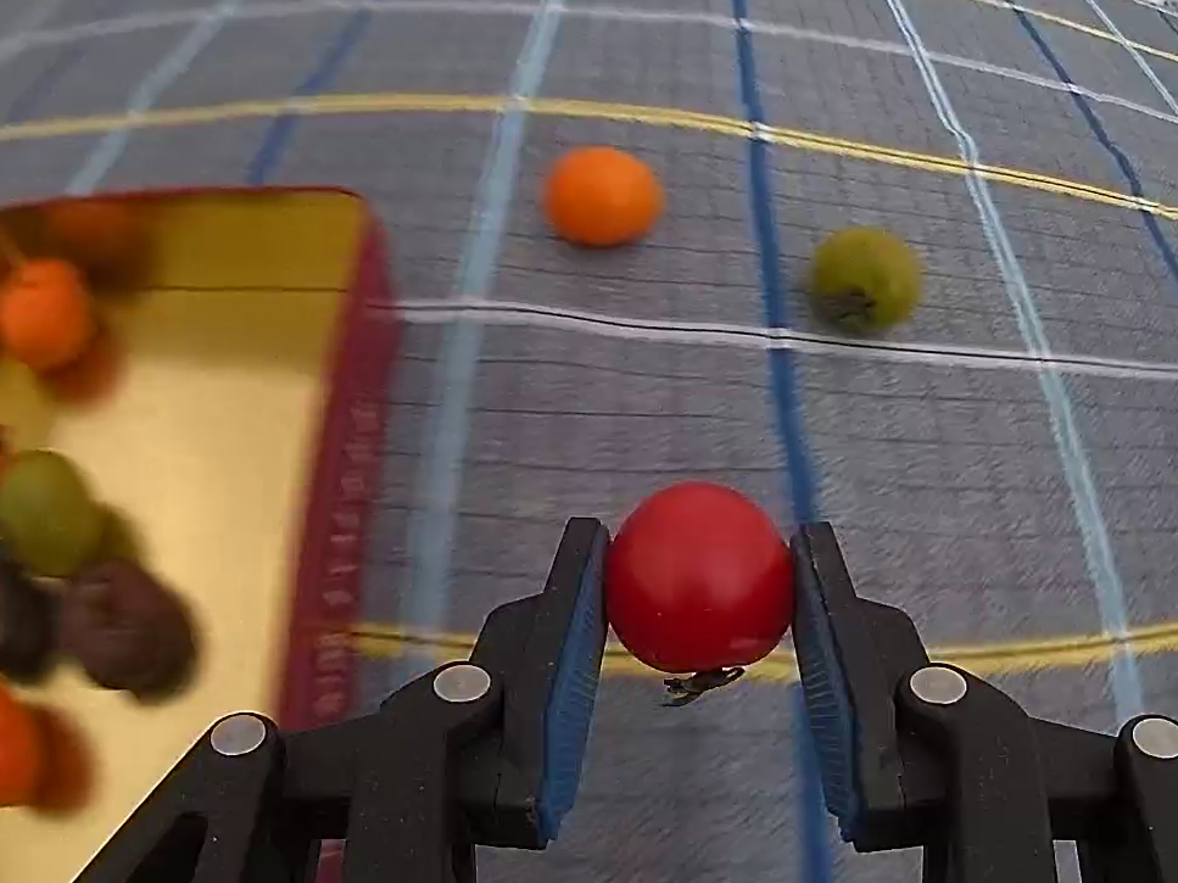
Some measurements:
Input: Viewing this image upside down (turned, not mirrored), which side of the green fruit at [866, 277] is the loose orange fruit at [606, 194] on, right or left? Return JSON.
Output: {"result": "right"}
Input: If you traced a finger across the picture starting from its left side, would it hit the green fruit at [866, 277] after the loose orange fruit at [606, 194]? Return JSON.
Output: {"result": "yes"}
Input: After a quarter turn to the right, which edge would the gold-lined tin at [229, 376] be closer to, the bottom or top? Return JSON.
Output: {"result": "top"}
